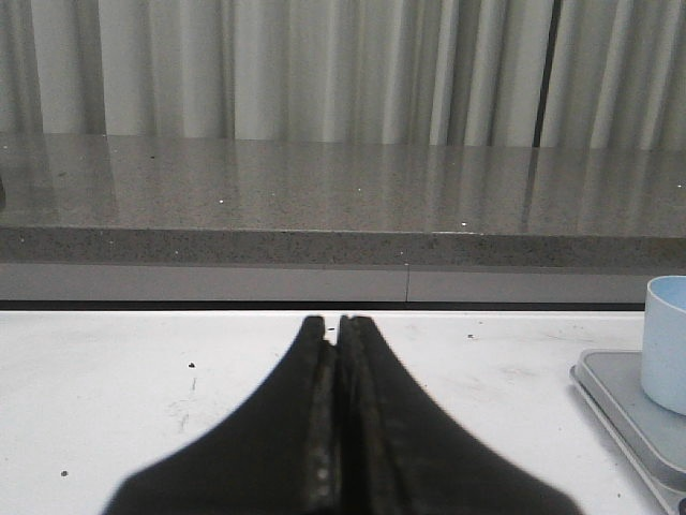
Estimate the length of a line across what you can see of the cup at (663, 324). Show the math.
True span ≈ 9.5 cm
Edge pixels: (663, 277), (663, 406)
Span in the image = 406 - 277 = 129 px
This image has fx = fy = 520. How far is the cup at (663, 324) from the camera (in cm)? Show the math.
Distance from the camera = focal length * true span / span in the image = 520 * 9.5 / 129 = 38.3 cm
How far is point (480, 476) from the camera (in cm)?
6.1
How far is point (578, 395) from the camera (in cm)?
46.5
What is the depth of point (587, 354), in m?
0.455
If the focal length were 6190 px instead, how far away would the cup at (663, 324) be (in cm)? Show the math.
Distance from the camera = focal length * true span / span in the image = 6190 * 9.5 / 129 = 455.9 cm
